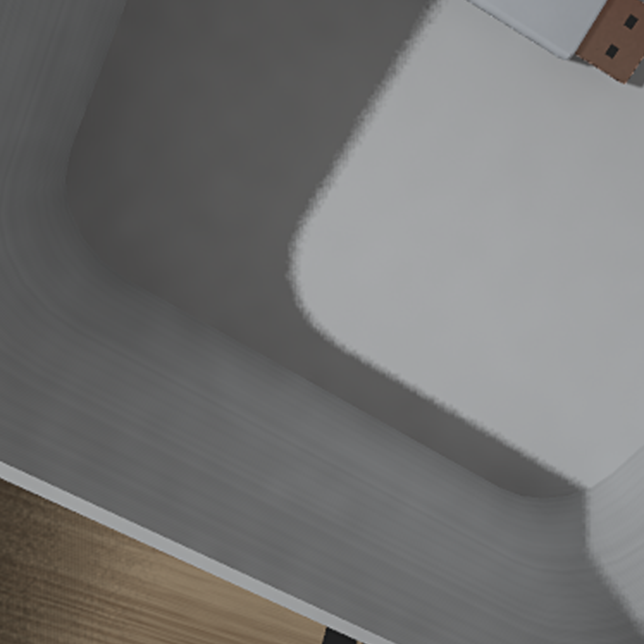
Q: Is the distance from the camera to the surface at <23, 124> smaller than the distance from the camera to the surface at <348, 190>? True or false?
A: true
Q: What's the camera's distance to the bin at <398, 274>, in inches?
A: 5.9 in
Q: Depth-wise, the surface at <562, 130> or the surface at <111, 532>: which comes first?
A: the surface at <562, 130>
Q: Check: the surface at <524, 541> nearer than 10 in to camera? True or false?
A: true
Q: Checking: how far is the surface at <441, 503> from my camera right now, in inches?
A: 6.0 in
